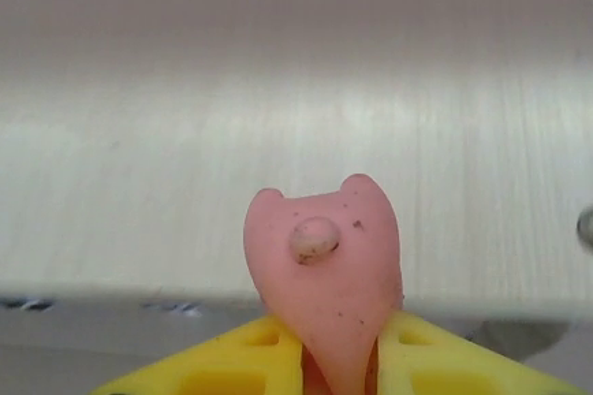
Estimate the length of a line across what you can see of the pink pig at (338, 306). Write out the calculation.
Physical size ≈ 2.0 cm
Edge pixels: (277, 317), (401, 296)
Apparent size = sqrt((401 - 277)^2 + (317 - 296)^2) = 126 px
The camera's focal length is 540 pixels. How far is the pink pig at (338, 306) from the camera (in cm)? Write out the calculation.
Depth = focal length * physical size / apparent size = 540 * 2.0 / 126 = 8.6 cm
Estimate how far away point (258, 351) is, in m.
0.07
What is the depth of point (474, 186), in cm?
14.3
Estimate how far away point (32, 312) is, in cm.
44.3
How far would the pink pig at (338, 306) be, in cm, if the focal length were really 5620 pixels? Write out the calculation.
Depth = focal length * physical size / apparent size = 5620 * 2.0 / 126 = 89.2 cm
